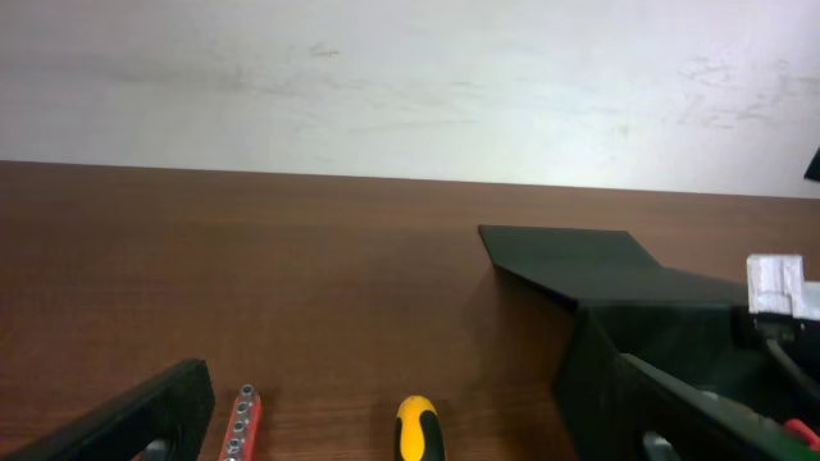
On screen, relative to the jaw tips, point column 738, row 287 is higher.
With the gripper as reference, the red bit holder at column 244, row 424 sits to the left.
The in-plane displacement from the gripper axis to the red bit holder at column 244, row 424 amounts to 10.0 centimetres left and 14.1 centimetres down.
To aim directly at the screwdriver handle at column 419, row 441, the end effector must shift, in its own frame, down.
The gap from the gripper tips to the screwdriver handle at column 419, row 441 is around 16.2 centimetres.
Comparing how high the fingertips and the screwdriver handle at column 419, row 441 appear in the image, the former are higher.
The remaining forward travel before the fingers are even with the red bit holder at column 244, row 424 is 10.1 centimetres.
